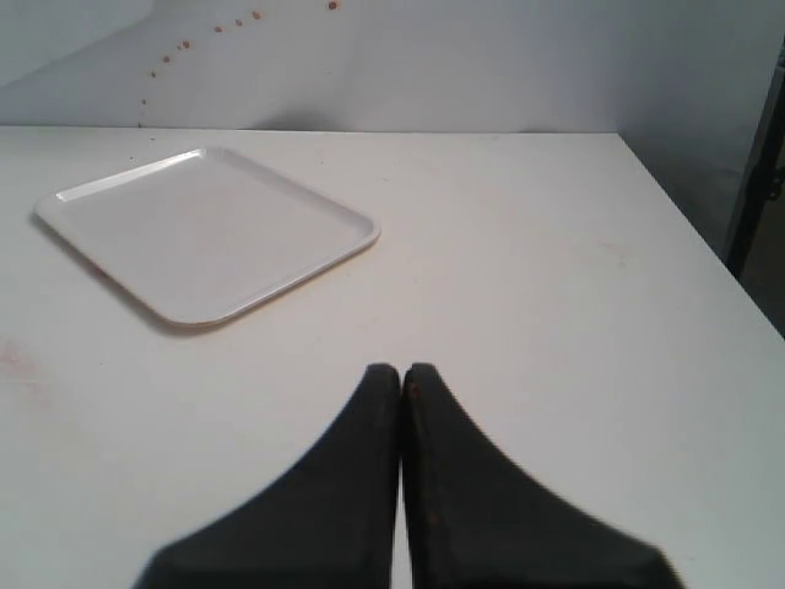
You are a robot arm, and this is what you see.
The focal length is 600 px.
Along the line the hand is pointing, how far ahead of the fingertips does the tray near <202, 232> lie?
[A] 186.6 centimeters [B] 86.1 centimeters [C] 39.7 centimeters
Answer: [C]
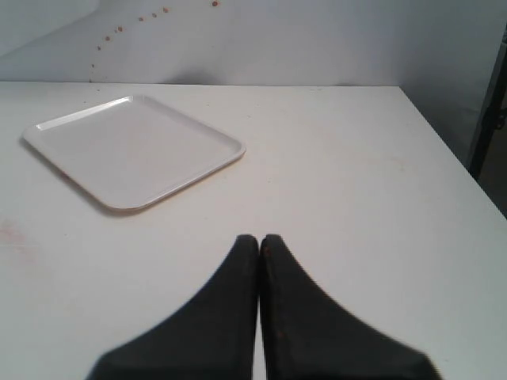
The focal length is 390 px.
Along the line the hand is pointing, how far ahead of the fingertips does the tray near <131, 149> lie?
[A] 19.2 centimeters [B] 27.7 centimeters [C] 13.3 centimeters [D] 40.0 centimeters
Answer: [D]
